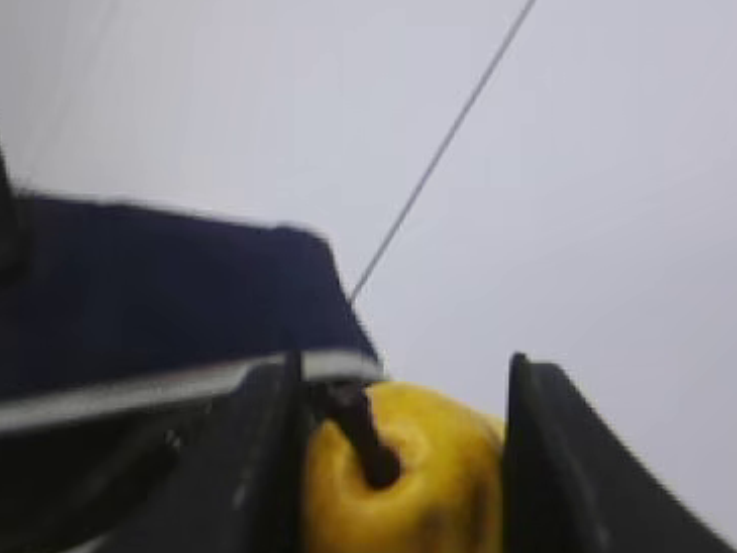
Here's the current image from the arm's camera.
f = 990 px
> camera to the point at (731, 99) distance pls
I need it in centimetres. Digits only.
48.3
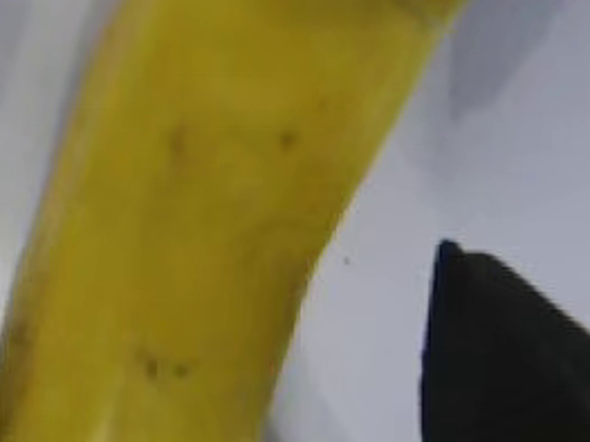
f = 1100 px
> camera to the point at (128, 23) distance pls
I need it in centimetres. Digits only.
11.3
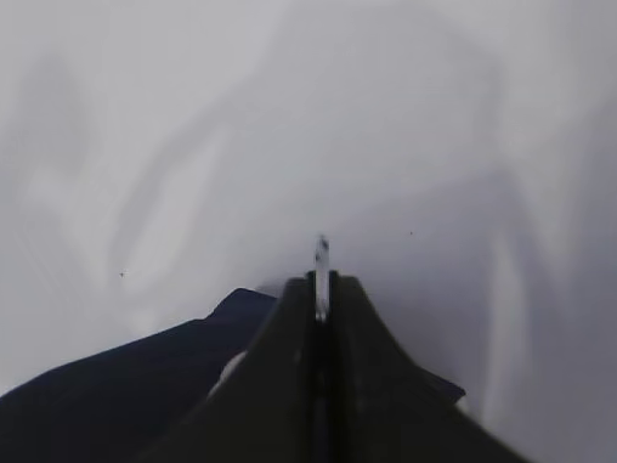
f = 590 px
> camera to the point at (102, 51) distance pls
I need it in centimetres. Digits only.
38.1
